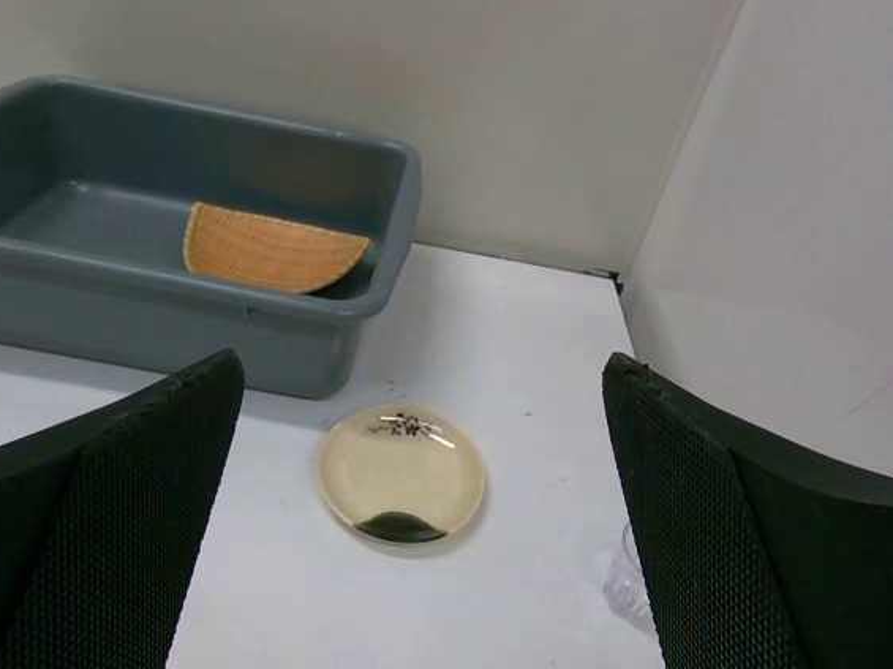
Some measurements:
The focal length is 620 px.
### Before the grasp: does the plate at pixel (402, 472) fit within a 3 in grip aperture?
no

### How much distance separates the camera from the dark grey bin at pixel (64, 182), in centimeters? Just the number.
82.4

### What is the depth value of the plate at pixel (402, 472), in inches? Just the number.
22.3

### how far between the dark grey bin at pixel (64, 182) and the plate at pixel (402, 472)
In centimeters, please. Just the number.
62.0

